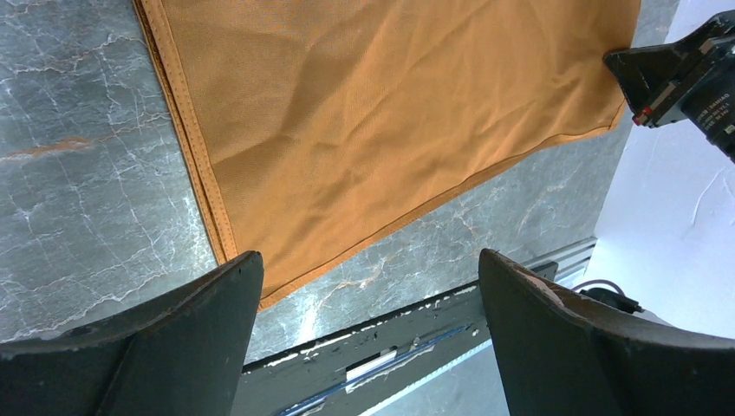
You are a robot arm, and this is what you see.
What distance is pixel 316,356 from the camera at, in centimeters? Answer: 32.8
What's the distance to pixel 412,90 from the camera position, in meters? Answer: 0.291
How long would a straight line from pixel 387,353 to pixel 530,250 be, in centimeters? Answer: 29.0
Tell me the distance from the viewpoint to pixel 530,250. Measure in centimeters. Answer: 56.5
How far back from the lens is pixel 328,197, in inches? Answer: 10.7
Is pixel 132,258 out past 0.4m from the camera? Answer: no
